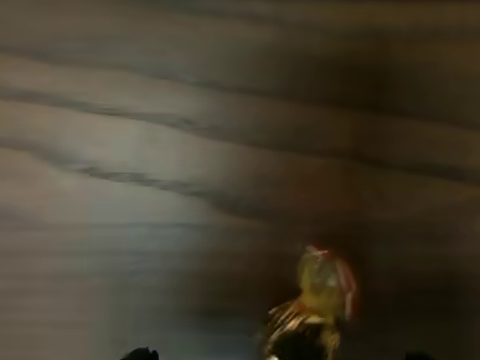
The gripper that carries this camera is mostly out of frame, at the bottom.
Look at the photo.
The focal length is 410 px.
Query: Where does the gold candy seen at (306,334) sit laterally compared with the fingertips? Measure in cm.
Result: Right 0.4 centimeters.
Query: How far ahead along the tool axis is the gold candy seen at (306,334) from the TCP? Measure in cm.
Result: Approximately 2.4 centimeters.
